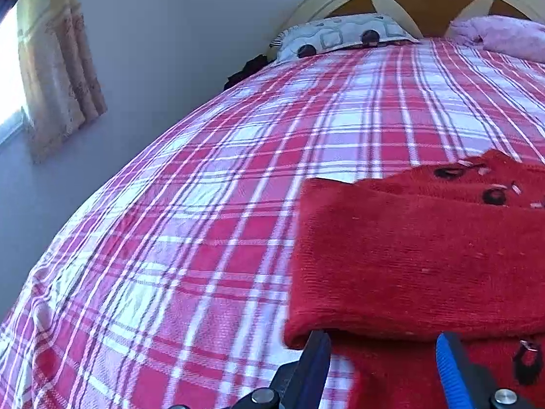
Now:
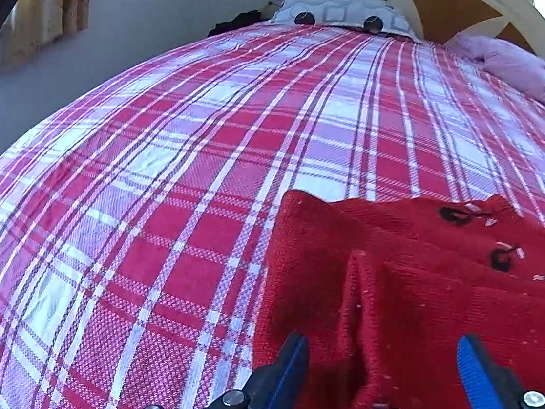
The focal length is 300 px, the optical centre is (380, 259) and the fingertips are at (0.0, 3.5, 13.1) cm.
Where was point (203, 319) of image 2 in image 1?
[252, 281]
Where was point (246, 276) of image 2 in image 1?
[282, 249]
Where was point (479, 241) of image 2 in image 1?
[472, 187]
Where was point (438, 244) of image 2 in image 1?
[432, 195]
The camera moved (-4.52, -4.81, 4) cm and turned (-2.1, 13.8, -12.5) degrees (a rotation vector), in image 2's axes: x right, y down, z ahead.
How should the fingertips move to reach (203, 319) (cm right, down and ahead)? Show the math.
Same point in image 1: (252, 281)
Lens distortion: too large to triangulate
Depth by eye ≈ 13.7 cm
Right of the camera ≈ -9.4 cm
Down from the camera ≈ 3.2 cm
From the fingertips = (right, down, depth) - fingertips = (-9.4, 3.2, 13.7) - (0.0, 3.5, 13.1) = (-9.4, -0.3, 0.6) cm
If I closed now, would that point be between the fingertips? no
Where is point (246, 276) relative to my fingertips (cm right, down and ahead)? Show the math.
Same point in image 1: (282, 249)
Lens distortion: small
Without the rotation = (282, 249) rotated by (2.1, -13.8, 12.5) degrees = (200, 204)
Shift in y = 204 - 276 = -72 px
Pixels from centre = 204 - 259 = -55 px
Depth = (focal length · move down - pixels from centre · move ahead) / shift = (300 · (-4.81) - (-55) · 4) / (-72) = (-1443 - (-220)) / (-72) = -1223 / (-72) = 17.0 cm
Right of the camera ≈ -8.1 cm
Down from the camera ≈ 1.1 cm
From the fingertips = (right, down, depth) - fingertips = (-8.1, 1.1, 17.0) - (0.0, 3.5, 13.1) = (-8.1, -2.4, 3.9) cm
If I closed now, would that point be between the fingertips? no
